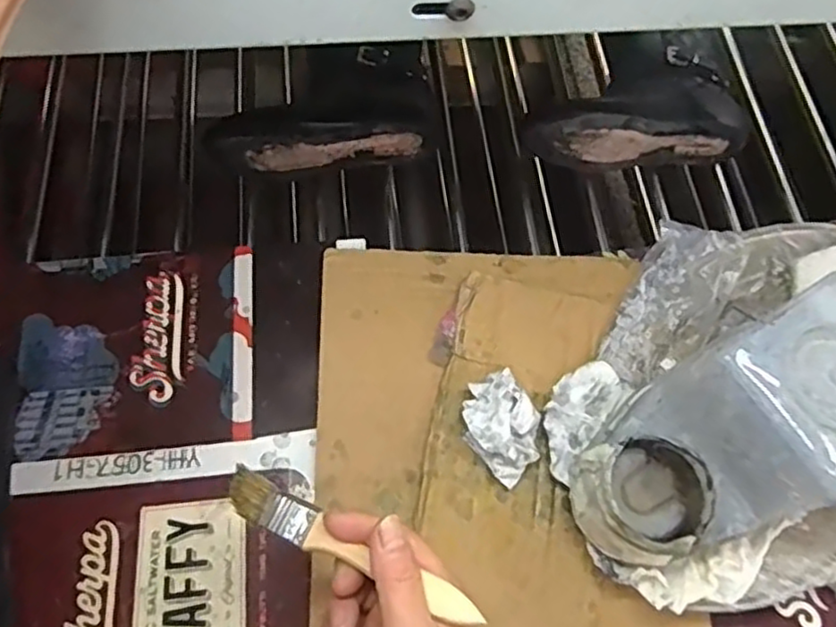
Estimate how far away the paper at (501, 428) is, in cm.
47.1
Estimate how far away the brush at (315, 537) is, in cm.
35.8
